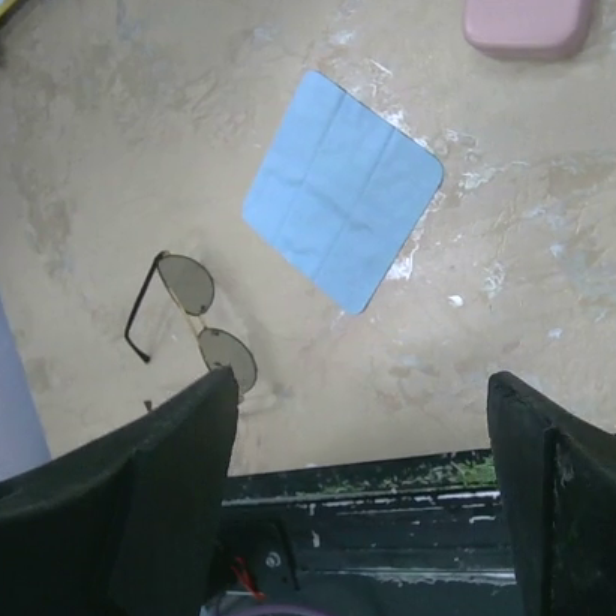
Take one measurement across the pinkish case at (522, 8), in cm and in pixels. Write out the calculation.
Real size ≈ 7.2 cm
Edge pixels: (465, 8), (591, 8)
Size in pixels = 591 - 465 = 126 px
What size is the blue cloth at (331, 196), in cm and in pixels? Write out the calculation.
Real size ≈ 13.4 cm
Edge pixels: (291, 263), (380, 117)
Size in pixels = √((380 - 291)² + (263 - 117)²) = 171 px
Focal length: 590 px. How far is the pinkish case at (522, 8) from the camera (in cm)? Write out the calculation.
Depth = focal length · real size / size in pixels = 590 · 7.2 / 126 = 33.7 cm
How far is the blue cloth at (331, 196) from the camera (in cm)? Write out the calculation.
Depth = focal length · real size / size in pixels = 590 · 13.4 / 171 = 46.2 cm
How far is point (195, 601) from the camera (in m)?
0.120
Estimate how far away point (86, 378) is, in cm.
65.3
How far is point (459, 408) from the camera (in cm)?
42.8
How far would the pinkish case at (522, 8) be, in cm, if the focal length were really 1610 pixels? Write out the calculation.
Depth = focal length · real size / size in pixels = 1610 · 7.2 / 126 = 92.0 cm
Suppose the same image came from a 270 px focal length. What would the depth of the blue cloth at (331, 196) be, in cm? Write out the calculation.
Depth = focal length · real size / size in pixels = 270 · 13.4 / 171 = 21.2 cm
